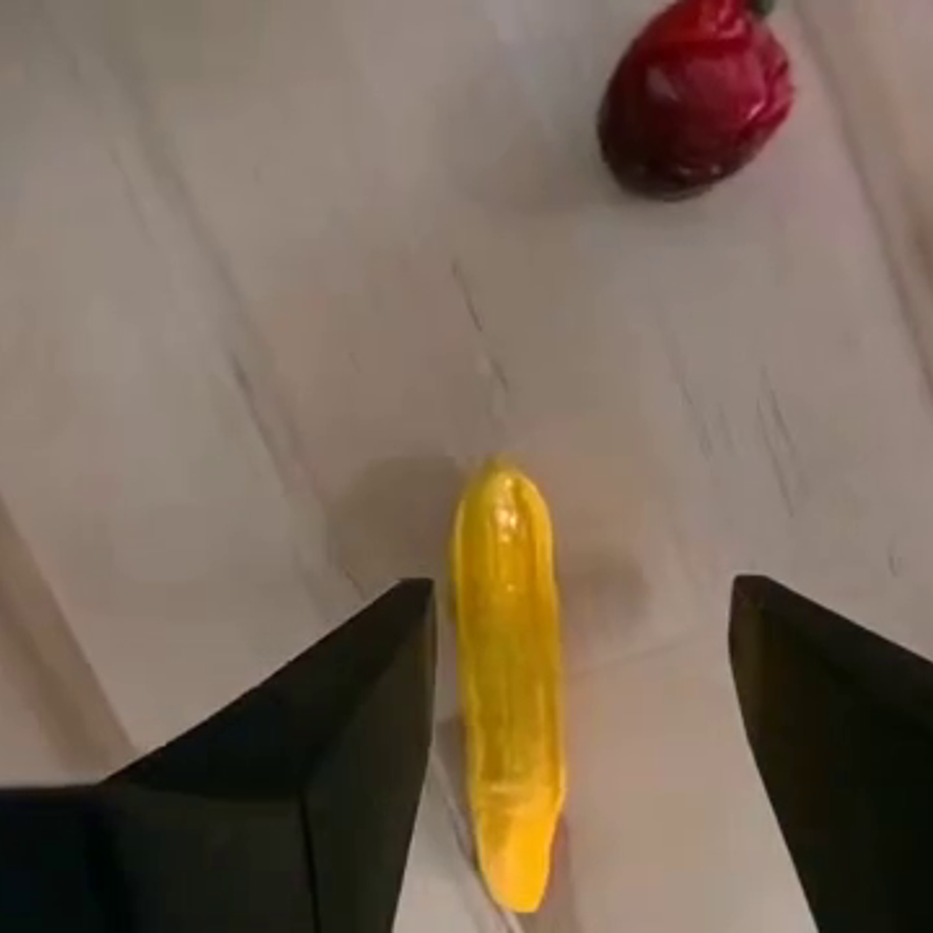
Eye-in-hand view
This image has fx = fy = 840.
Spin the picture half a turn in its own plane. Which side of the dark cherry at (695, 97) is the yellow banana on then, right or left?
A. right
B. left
A.
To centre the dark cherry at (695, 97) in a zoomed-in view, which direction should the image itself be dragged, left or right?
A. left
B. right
A.
